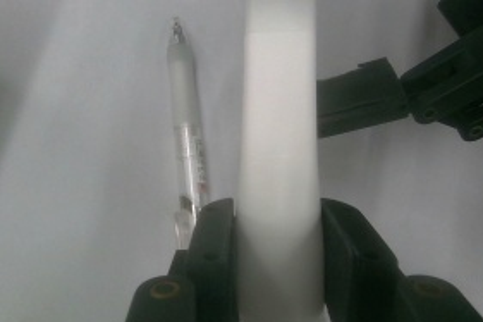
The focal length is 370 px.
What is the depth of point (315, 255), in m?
0.083
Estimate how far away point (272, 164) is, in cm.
8.5
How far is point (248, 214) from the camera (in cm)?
8.4
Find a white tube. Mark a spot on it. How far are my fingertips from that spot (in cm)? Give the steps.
Where the fingertips would meet: pixel (272, 231), depth ~ 11.4 cm
White tube: pixel (279, 212), depth ~ 8.3 cm
Ahead = object depth - fingertip depth = 8.3 - 11.4 = -3.1 cm
Right of the fingertips ~ -0.1 cm
Down from the fingertips ~ -0.6 cm
Straight-line distance = sqrt(ahead**2 + right**2 + down**2) = sqrt((-3.1)**2 + (-0.1)**2 + (-0.6)**2) = 3.2 cm
